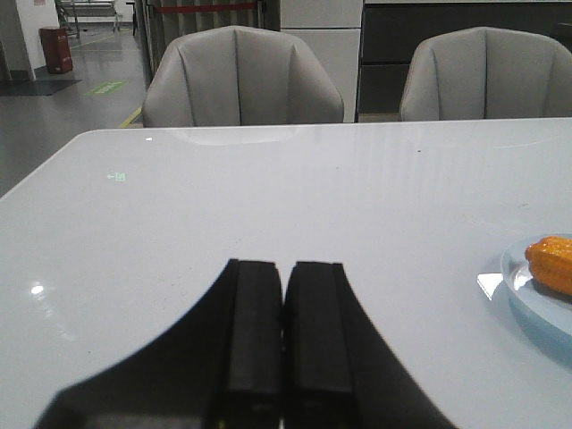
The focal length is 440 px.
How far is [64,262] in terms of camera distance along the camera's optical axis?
45.5 centimetres

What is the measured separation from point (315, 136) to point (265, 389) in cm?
79.7

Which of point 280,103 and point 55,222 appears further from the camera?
point 280,103

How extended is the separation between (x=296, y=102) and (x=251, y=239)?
0.718 meters

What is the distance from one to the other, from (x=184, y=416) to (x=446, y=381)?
0.301 m

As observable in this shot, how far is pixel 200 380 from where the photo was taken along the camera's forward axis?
6.9cm

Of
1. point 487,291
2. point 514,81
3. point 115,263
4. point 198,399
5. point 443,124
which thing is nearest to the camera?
point 198,399

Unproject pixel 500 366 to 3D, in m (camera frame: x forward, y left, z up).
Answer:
(0.325, -0.157, -0.126)

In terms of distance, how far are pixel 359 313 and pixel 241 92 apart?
3.699 feet

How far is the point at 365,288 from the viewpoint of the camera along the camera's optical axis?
0.410 metres

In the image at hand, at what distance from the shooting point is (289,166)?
0.703 m

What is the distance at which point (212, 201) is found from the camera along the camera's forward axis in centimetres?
58.6

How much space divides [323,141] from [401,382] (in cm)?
76.2

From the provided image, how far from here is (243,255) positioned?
464 mm

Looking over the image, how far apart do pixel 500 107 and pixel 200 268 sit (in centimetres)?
95.5

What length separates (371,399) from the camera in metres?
0.070

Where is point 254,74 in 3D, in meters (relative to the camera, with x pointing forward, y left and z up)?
(1.157, 0.086, 0.316)

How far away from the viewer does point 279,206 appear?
570mm

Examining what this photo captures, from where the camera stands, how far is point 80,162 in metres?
0.726

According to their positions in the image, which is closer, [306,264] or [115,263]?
[306,264]

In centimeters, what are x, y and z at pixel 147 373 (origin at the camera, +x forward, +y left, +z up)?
(7.0, 2.2, -2.8)

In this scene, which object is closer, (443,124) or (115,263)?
(115,263)

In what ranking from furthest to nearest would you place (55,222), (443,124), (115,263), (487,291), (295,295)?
1. (443,124)
2. (55,222)
3. (115,263)
4. (487,291)
5. (295,295)
